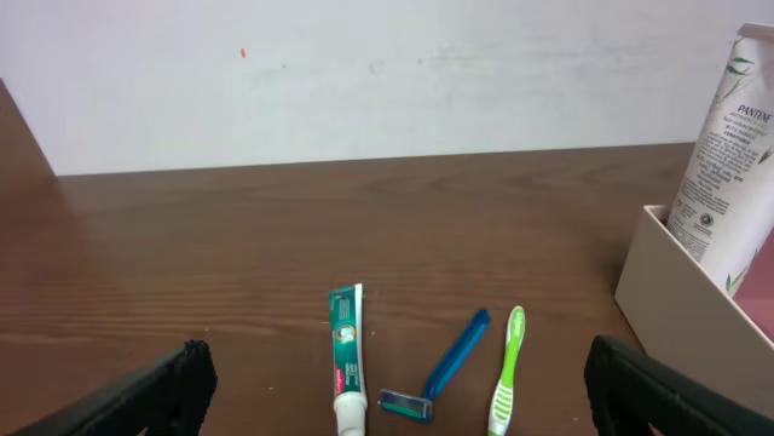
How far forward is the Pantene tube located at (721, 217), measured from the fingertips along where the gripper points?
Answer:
Roughly 5.4 inches
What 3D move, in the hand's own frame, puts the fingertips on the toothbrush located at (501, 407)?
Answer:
Right: 2.8 inches, down: 5.8 inches, forward: 4.0 inches
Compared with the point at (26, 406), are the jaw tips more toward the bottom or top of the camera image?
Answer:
Top
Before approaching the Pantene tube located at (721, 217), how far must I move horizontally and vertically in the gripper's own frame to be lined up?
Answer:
Right: 7.8 inches, down: 1.1 inches
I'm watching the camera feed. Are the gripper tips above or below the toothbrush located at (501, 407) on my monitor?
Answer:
Above
